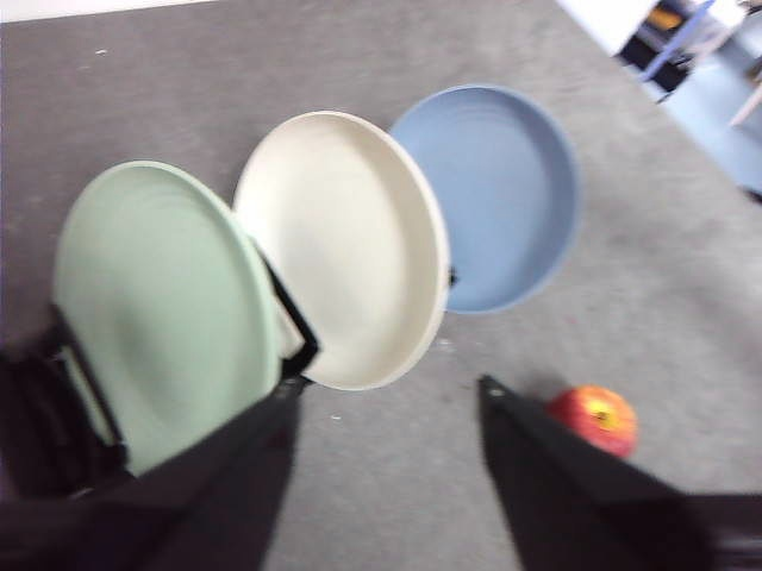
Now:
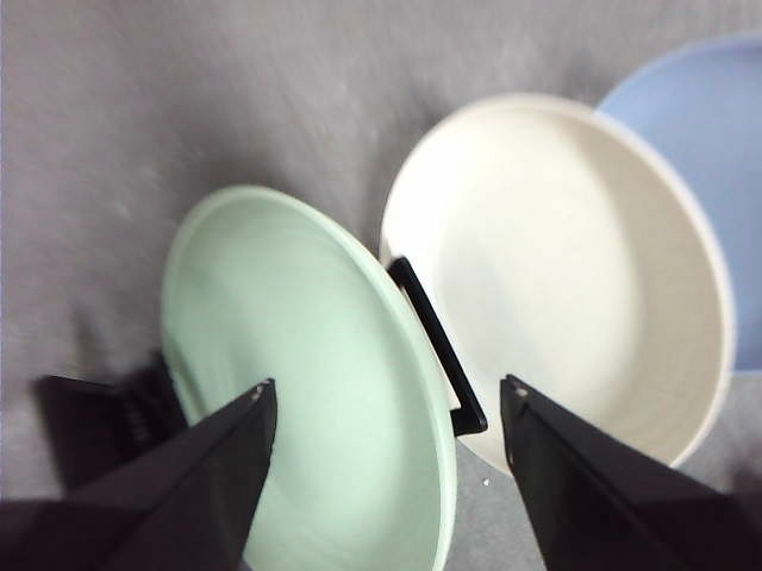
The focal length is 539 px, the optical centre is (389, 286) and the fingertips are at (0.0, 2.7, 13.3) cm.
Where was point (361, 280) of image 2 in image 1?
[216, 221]
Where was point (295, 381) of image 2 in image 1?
[167, 324]
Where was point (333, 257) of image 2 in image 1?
[191, 203]
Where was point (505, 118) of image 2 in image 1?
[308, 127]
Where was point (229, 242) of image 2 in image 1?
[108, 220]
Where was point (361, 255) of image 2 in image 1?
[215, 198]
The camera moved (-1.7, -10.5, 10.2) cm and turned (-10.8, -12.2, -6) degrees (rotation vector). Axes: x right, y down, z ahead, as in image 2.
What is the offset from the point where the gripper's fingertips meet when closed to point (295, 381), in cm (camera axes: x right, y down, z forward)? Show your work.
Match in image 1: (167, 324)
Lens distortion: small
With the camera's turn undone = (167, 324) rotated by (10.8, 12.2, 6) degrees = (294, 206)
Parallax in y = 206 − 381 = -175 px
Pixels from centre = 206 − 286 = -80 px
Depth = (focal length × move down − pixels from centre × move ahead) ÷ parallax = (539 × (-10.5) − (-80) × 10.2) ÷ (-175) = (-5659.5 − (-816)) ÷ (-175) = -4843.5 ÷ (-175) = 27.7 cm
Right of the camera = (x − centre x) × depth ÷ focal length = (295 − 389) × 27.7 ÷ 539 = -4.8 cm
Down from the camera = (y − centre y) × depth ÷ focal length = (381 − 286) × 27.7 ÷ 539 = 4.9 cm
Offset = (right, down, depth) − fingertips = (-4.8, 4.9, 27.7) − (0.0, 2.7, 13.3) = (-4.8, 2.2, 14.4) cm
Between the fingers? no
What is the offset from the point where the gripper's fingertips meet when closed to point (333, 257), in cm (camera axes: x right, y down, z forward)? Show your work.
Match in image 1: (191, 203)
Lens distortion: small
With the camera's turn undone = (191, 203) rotated by (10.8, 12.2, 6) degrees = (322, 87)
Parallax in y = 87 − 257 = -170 px
Pixels from centre = 87 − 286 = -199 px
Depth = (focal length × move down − pixels from centre × move ahead) ÷ parallax = (539 × (-10.5) − (-199) × 10.2) ÷ (-170) = (-5659.5 − (-2029.8)) ÷ (-170) = -3629.7 ÷ (-170) = 21.4 cm
Right of the camera = (x − centre x) × depth ÷ focal length = (333 − 389) × 21.4 ÷ 539 = -2.2 cm
Down from the camera = (y − centre y) × depth ÷ focal length = (257 − 286) × 21.4 ÷ 539 = -1.2 cm
Offset = (right, down, depth) − fingertips = (-2.2, -1.2, 21.4) − (0.0, 2.7, 13.3) = (-2.2, -3.9, 8.1) cm
Between the fingers? no
